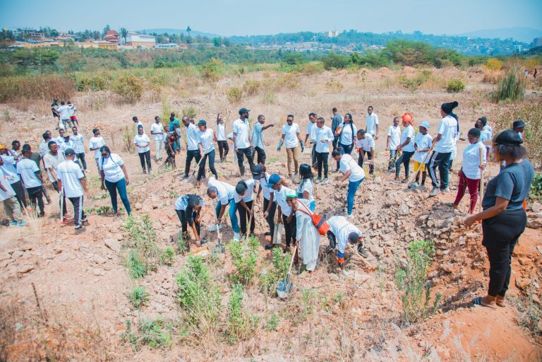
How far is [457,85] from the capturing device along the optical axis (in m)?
18.8

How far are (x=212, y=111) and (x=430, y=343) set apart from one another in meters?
15.3

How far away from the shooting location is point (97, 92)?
1978 centimetres

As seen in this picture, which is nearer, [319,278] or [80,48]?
[319,278]

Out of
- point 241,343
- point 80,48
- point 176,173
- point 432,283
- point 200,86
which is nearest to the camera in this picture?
point 241,343

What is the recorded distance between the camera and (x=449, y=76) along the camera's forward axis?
2505cm

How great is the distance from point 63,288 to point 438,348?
15.8ft

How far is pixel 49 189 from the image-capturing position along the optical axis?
9539 millimetres

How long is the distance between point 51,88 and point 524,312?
74.3 feet

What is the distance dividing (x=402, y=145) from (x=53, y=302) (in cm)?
687

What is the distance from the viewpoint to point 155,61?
58688mm

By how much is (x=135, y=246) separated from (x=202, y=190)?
2373 millimetres

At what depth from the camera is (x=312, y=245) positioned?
16.7 feet

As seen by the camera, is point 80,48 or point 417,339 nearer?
point 417,339

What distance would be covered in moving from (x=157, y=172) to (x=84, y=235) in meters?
4.15

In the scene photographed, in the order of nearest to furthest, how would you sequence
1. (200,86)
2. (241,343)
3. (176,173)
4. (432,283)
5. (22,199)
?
(241,343)
(432,283)
(22,199)
(176,173)
(200,86)

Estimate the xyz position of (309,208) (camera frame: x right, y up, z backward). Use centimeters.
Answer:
(61, -44, -512)

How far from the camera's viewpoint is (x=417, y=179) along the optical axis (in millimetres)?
7203

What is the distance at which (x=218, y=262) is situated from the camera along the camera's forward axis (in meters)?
5.35

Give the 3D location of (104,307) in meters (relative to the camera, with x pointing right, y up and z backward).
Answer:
(-2.20, -1.67, -4.25)

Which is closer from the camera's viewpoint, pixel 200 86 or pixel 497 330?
pixel 497 330

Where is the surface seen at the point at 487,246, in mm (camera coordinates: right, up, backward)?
(2271, -685, -3369)

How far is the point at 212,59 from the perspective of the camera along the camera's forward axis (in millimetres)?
36344
